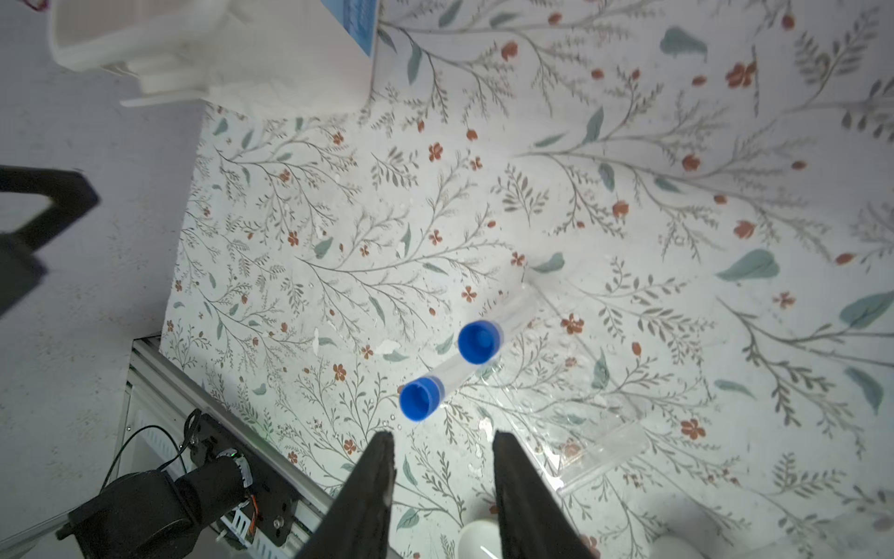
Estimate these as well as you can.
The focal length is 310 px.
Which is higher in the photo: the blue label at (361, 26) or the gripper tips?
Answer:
The blue label at (361, 26).
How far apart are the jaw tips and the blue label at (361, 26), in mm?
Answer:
357mm.
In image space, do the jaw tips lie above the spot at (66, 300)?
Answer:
No.
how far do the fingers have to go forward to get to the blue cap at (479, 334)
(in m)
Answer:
0.037m.
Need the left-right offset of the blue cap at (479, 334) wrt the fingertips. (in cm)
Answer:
Right: 1.6cm.
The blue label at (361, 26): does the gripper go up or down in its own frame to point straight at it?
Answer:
Up.
